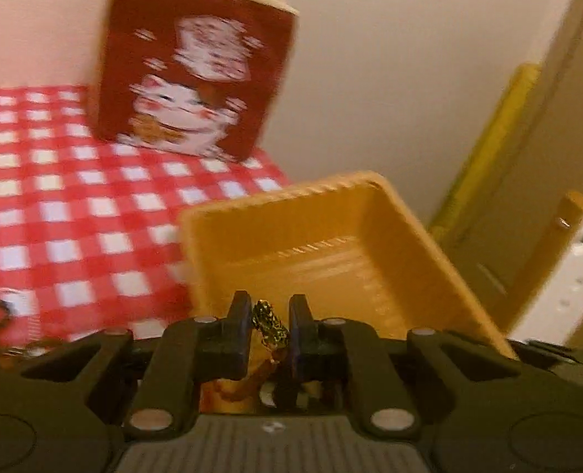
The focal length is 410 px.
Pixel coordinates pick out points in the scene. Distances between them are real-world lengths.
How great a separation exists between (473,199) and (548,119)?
463mm

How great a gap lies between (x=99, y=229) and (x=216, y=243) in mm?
125

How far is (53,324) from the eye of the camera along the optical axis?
0.295 m

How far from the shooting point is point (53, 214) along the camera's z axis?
377mm

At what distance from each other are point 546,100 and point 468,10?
552 millimetres

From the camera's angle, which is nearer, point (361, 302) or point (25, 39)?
point (361, 302)

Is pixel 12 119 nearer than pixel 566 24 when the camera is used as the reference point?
Yes

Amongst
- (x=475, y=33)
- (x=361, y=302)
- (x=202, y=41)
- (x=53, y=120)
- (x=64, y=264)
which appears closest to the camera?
(x=64, y=264)

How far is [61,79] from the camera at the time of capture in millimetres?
560

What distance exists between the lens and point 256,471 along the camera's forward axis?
5.2 centimetres

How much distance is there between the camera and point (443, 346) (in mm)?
87

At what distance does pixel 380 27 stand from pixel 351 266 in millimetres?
669

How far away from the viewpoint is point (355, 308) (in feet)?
1.284

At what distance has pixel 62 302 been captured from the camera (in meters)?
0.313

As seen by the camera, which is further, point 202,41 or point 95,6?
point 95,6

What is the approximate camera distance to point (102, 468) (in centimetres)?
4.7

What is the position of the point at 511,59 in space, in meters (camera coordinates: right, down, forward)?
(0.788, -0.605, 1.200)

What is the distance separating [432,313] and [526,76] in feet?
4.356

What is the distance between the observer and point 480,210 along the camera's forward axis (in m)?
1.543

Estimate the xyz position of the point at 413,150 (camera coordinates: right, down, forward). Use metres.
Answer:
(0.391, -0.269, 1.253)

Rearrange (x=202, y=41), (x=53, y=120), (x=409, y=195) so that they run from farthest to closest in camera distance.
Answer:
1. (x=409, y=195)
2. (x=53, y=120)
3. (x=202, y=41)

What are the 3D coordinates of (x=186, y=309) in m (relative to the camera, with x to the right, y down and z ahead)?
(-0.094, 0.067, 0.360)

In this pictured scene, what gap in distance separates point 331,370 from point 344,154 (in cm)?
103.2
